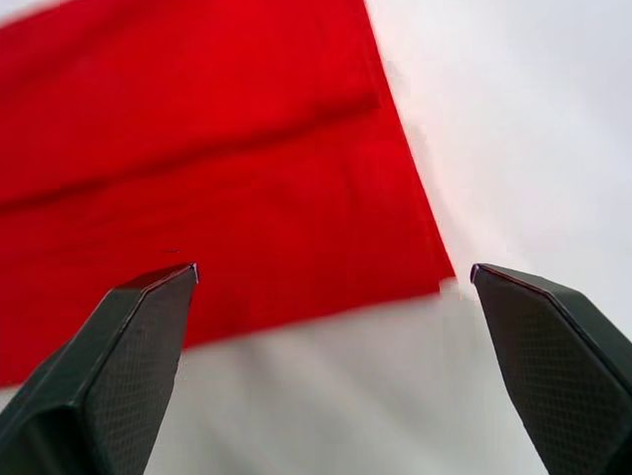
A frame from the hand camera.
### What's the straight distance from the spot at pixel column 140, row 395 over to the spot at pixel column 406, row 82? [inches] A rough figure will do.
About 5 inches

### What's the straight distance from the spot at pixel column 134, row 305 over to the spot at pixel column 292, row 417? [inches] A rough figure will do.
About 3 inches

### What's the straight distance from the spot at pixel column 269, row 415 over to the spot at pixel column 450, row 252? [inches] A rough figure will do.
About 3 inches

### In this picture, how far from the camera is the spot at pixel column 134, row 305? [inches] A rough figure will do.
About 3 inches

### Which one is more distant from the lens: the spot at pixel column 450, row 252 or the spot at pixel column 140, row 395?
The spot at pixel column 450, row 252

